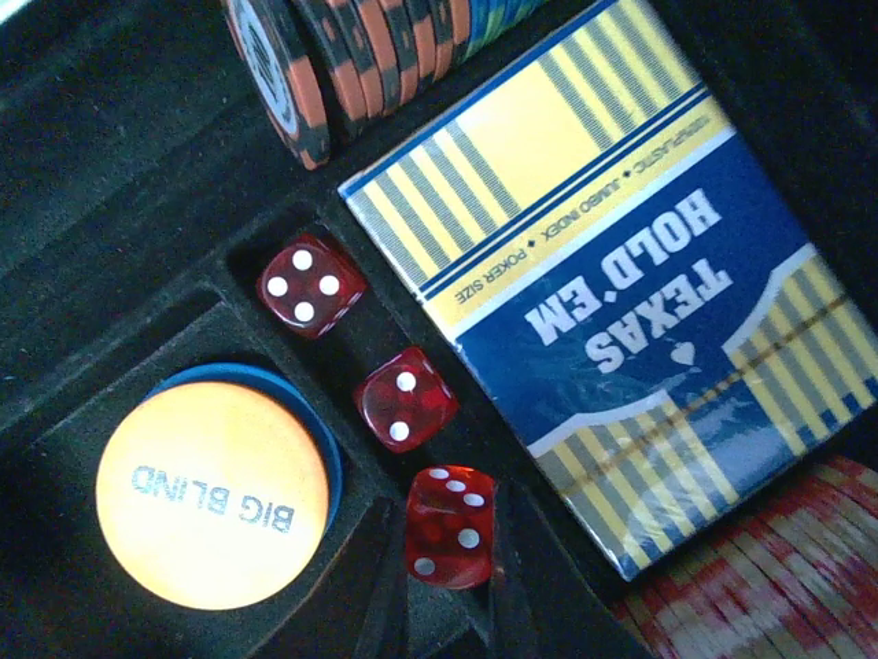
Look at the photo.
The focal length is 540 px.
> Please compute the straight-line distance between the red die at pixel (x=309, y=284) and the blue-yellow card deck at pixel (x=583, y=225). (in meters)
0.051m
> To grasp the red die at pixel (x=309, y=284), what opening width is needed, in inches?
Something like 0.6in.
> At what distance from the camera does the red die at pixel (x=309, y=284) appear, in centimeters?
Roughly 10.1cm from the viewpoint.
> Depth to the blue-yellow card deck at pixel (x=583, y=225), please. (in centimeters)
9.6cm.
